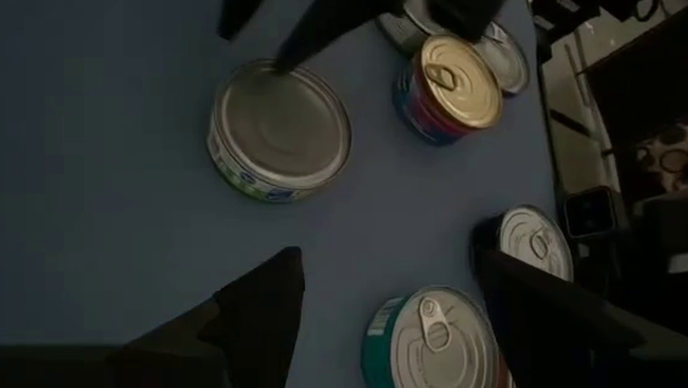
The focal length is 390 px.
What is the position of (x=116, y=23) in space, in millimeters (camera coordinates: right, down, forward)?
(-137, -103, 243)

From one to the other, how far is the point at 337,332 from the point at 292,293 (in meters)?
0.160

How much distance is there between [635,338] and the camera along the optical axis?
0.059m

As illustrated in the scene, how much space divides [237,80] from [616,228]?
33.5cm

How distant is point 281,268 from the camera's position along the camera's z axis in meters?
0.093

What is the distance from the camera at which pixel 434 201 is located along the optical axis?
31.6 cm

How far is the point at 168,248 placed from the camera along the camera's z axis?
213 mm

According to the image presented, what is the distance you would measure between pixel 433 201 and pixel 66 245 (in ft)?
0.789

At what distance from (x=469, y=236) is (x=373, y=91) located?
14.3cm

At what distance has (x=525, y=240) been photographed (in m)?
0.302

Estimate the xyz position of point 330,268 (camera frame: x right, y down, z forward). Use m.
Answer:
(-0.009, 0.048, 0.253)

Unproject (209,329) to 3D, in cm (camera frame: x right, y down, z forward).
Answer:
(-2.2, 2.2, 6.4)

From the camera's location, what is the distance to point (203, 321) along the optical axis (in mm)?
66

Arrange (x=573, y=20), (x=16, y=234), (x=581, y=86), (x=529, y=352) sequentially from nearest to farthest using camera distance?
(x=529, y=352) → (x=16, y=234) → (x=573, y=20) → (x=581, y=86)

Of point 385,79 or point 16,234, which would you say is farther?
point 385,79

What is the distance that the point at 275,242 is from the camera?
242 millimetres

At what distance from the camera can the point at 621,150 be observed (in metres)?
2.063

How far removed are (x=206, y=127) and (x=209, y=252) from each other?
79 mm

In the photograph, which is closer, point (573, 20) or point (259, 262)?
point (259, 262)

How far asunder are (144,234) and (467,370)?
20.2cm

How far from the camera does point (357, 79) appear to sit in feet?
1.054

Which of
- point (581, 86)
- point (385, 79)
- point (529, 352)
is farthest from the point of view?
point (581, 86)

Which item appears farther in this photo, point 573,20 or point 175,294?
point 573,20
